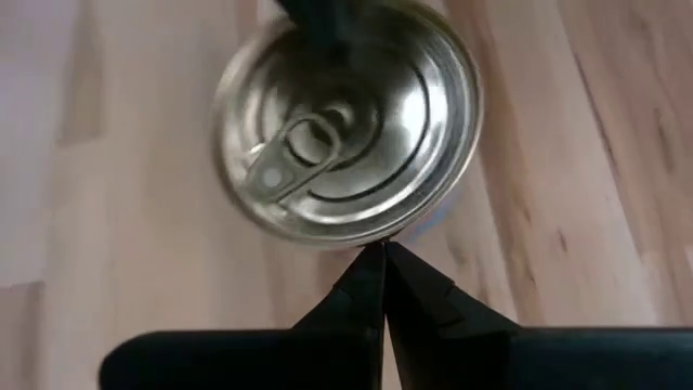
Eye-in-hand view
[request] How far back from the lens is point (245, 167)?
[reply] Roughly 11.3 cm.
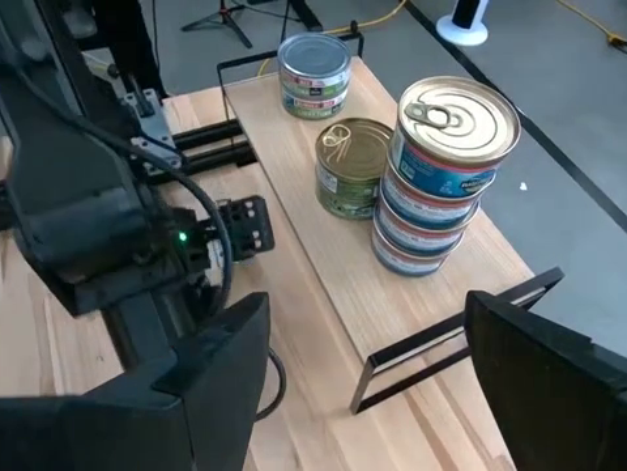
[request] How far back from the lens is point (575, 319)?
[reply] Roughly 147.9 cm.
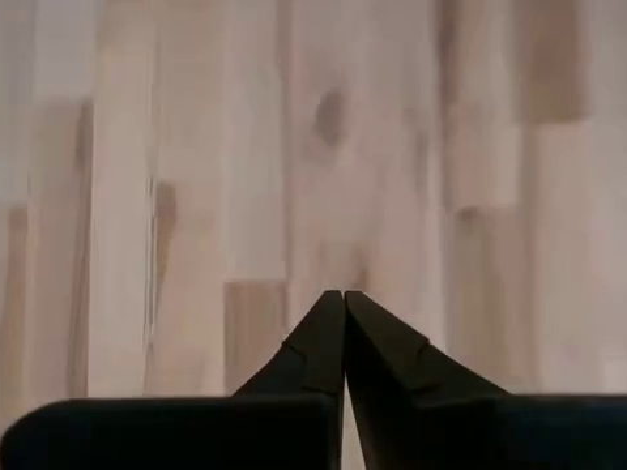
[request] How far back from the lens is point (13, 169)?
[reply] Roughly 27.2 cm.
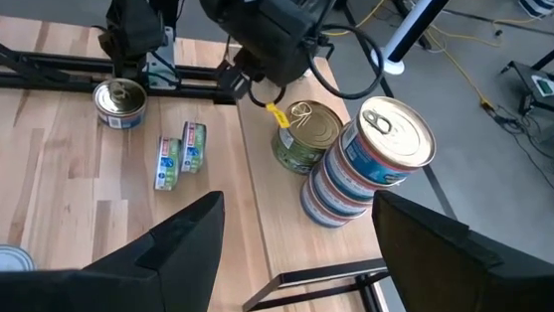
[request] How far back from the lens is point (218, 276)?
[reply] Roughly 49.1 cm.
